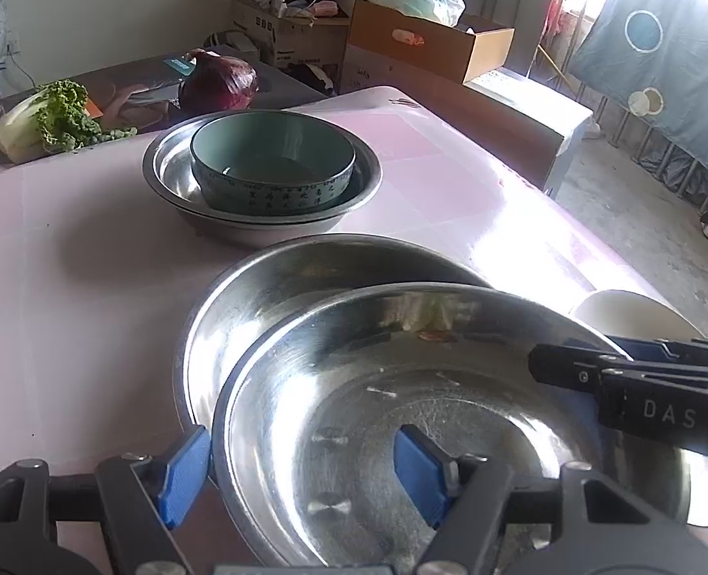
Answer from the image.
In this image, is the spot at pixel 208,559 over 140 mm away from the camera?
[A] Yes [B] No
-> [A]
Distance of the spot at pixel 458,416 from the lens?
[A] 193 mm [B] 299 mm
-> [A]
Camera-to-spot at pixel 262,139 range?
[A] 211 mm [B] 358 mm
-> [B]
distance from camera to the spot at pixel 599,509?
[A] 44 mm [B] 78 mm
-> [B]
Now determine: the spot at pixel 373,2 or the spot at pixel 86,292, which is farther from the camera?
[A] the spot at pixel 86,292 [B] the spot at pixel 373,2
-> [B]
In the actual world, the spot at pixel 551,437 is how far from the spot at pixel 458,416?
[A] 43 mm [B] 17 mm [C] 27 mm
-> [A]
